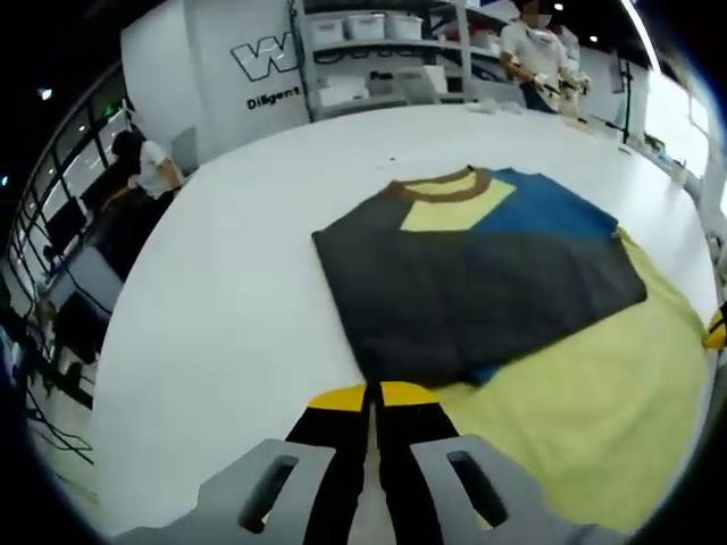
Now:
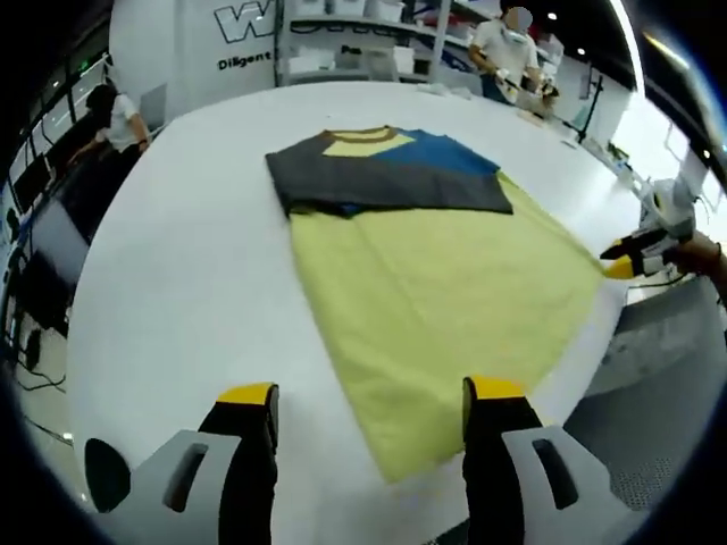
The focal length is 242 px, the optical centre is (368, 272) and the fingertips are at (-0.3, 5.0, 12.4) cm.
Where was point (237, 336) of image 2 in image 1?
out of view
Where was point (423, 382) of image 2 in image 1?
out of view
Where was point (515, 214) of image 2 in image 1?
[648, 297]
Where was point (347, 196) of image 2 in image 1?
[475, 344]
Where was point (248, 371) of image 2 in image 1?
out of view
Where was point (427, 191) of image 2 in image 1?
[571, 293]
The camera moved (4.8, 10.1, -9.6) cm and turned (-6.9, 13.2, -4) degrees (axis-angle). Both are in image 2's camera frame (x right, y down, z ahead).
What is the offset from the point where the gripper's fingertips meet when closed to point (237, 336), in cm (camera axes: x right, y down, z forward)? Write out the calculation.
In image 1: out of view, so can't triangulate
Estimated depth ~ 14.6 cm
Right of the camera ~ -9.1 cm
Down from the camera ~ 4.5 cm
Offset = (right, down, depth) - fingertips = (-9.1, 4.5, 14.6) - (-0.3, 5.0, 12.4) = (-8.8, -0.5, 2.2) cm
Between the fingers? no
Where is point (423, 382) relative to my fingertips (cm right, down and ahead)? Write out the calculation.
In image 1: out of view, so can't triangulate
Estimated depth ~ 13.9 cm
Right of the camera ~ 3.4 cm
Down from the camera ~ 7.0 cm
Offset = (right, down, depth) - fingertips = (3.4, 7.0, 13.9) - (-0.3, 5.0, 12.4) = (3.7, 2.0, 1.5) cm
Between the fingers? no
